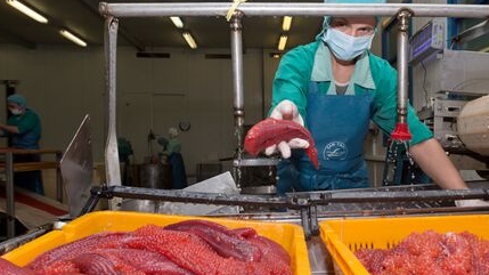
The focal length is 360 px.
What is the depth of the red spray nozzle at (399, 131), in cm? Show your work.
Endpoints: (390, 135), (411, 135)
Real size: about 10.0 cm
Size in the image = 411 - 390 = 21 px
Distance from the camera = focal length * real size / size in the image = 360 * 10.0 / 21 = 171.4 cm
